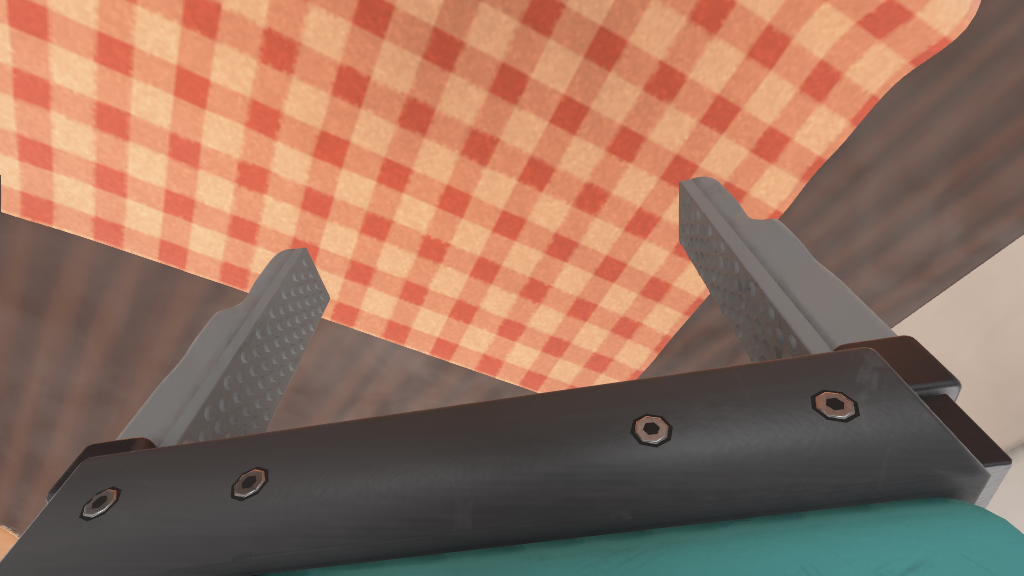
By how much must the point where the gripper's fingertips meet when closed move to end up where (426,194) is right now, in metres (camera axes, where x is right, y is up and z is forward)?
(-0.032, 0.028, 0.071)

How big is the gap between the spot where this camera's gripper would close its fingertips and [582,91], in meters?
0.087

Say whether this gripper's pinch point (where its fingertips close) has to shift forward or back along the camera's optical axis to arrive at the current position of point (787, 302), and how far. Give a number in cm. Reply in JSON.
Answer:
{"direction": "back", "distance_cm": 6.0}

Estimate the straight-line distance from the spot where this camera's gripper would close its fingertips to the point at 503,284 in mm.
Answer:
100

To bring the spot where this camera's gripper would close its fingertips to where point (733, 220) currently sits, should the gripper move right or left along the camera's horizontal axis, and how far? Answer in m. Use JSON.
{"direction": "right", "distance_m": 0.058}

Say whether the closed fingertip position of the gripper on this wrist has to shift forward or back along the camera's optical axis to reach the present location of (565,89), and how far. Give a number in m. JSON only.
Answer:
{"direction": "forward", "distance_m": 0.047}

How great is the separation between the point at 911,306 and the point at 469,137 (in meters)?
0.248

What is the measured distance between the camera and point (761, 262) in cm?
10.3

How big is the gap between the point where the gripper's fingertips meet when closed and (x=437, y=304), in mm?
113

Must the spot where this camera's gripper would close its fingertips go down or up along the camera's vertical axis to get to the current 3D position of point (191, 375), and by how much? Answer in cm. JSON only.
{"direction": "down", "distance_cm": 3.2}

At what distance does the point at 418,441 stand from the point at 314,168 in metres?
0.181

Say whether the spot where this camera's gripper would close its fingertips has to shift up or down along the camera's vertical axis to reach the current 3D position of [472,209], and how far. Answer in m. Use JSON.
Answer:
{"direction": "up", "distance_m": 0.022}

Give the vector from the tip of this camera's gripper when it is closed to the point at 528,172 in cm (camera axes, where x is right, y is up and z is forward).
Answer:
(1.3, 3.7, 6.6)

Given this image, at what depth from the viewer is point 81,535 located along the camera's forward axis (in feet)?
0.202

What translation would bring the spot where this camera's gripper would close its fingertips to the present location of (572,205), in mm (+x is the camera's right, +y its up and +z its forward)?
(33, 24, 75)

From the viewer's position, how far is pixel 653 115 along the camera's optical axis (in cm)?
20.6

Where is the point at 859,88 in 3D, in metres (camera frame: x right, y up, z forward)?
(0.140, 0.080, 0.201)

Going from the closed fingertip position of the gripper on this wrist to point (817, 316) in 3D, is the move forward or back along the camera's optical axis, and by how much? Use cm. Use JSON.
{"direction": "back", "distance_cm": 6.6}

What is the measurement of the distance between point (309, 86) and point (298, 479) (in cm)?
17.8

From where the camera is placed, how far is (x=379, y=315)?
26.1cm
